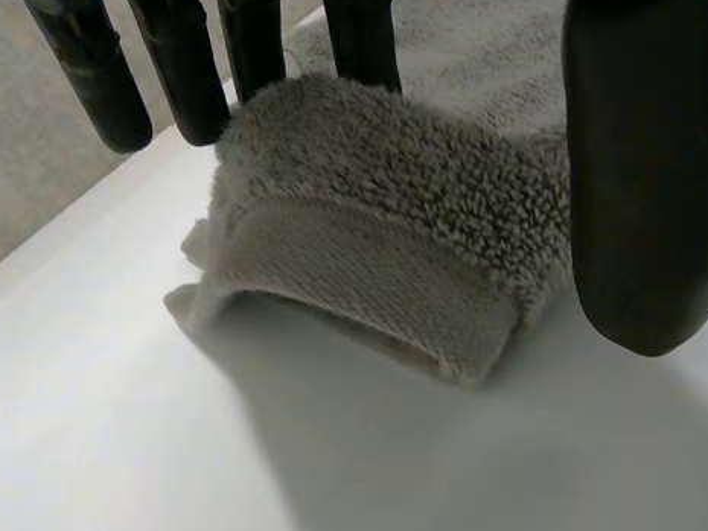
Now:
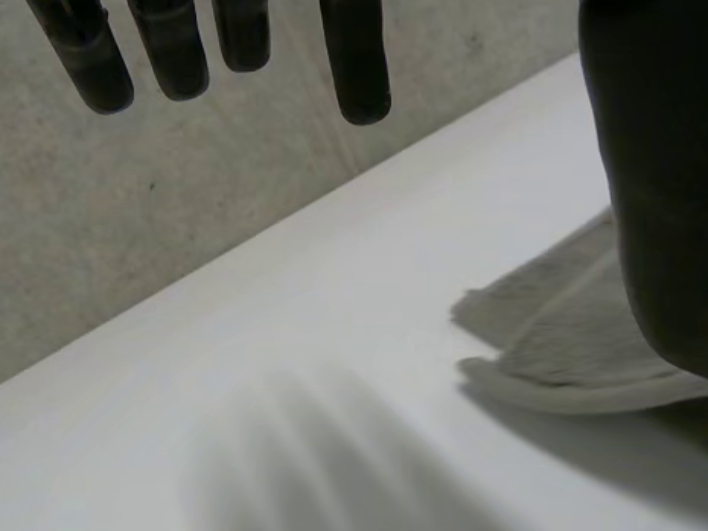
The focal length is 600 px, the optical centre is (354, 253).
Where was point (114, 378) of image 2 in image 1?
[141, 194]
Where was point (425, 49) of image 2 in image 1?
out of view
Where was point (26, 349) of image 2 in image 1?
[53, 195]
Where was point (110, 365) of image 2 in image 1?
[135, 187]
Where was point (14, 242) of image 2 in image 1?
[14, 85]
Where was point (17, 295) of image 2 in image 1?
[31, 141]
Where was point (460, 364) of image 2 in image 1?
moved
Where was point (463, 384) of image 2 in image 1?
moved
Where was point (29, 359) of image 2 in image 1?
[58, 206]
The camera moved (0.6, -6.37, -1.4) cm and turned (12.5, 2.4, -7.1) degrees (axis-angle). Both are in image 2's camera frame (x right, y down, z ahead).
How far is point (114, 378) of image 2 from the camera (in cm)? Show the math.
Match in image 1: (141, 194)
Lens distortion: small
Without the rotation = (141, 194) rotated by (-12.5, -2.4, 7.1) degrees = (114, 297)
Shift in y = 297 - 378 = -81 px
Pixels from centre = 297 - 253 = 44 px
Depth = (focal length · move down - pixels from centre · move ahead) / shift = (600 · (-6.37) - 44 · (-1.4)) / (-81) = (-3822 - (-61.6)) / (-81) = -3760.4 / (-81) = 46.4 cm
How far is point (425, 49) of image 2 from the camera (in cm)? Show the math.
Match in image 1: out of view, so can't triangulate
Depth by eye ≈ 71.1 cm
